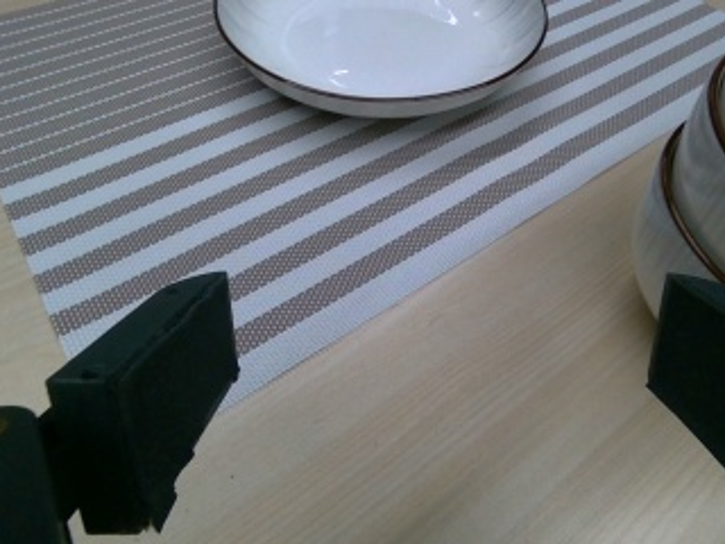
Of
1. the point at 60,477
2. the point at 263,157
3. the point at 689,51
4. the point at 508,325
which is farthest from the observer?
the point at 689,51

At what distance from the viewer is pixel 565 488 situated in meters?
0.159

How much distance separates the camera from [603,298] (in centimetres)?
19.9

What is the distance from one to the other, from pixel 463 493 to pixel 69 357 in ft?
0.489

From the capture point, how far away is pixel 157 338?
0.074m

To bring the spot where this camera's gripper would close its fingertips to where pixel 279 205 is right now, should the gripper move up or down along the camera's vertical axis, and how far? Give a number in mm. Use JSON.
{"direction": "up", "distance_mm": 38}

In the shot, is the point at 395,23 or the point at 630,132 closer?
the point at 630,132

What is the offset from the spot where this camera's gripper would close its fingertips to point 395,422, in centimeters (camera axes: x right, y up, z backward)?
(-0.6, -4.5, -6.0)

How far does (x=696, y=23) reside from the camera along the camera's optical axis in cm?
32.0

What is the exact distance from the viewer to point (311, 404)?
177 millimetres

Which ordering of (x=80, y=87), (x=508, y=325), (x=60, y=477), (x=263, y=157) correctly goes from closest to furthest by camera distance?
(x=60, y=477)
(x=508, y=325)
(x=263, y=157)
(x=80, y=87)

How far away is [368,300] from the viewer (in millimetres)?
200

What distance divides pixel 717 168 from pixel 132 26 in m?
0.323

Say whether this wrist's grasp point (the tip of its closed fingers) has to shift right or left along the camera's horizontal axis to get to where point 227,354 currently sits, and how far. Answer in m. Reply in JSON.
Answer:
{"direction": "left", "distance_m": 0.043}

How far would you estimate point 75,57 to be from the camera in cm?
29.1

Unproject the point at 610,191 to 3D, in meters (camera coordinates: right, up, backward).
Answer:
(0.122, 0.040, -0.233)

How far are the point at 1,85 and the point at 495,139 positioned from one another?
0.266 meters

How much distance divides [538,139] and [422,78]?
0.073 meters

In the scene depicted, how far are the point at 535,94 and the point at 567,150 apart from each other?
4.7 centimetres

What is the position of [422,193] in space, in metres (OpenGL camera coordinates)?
(0.029, 0.037, -0.232)

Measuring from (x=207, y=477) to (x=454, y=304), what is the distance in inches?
4.28

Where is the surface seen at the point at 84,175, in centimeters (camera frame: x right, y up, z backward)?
(-12.9, 4.5, -23.9)

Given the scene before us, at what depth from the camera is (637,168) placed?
0.794 feet

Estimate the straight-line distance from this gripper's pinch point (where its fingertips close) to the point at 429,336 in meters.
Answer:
0.080

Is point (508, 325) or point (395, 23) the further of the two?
point (395, 23)

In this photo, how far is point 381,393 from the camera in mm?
178
